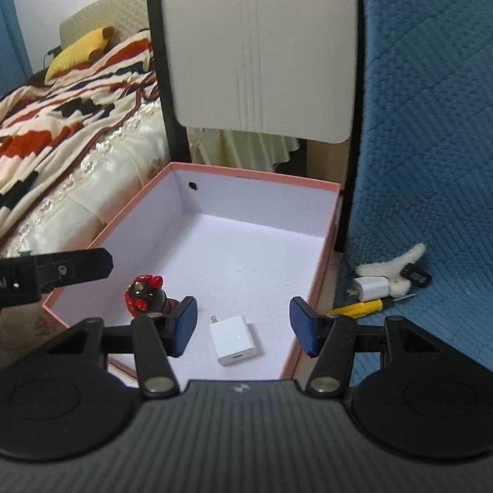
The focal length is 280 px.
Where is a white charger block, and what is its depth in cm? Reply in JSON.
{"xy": [231, 334], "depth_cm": 35.3}
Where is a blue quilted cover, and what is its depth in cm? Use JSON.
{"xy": [451, 172], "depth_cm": 28.5}
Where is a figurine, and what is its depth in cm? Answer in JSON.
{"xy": [146, 298], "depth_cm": 35.0}
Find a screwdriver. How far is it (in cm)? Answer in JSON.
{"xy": [357, 310], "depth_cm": 36.8}
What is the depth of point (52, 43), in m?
1.831
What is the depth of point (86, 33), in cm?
144.1
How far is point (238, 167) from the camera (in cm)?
74.2
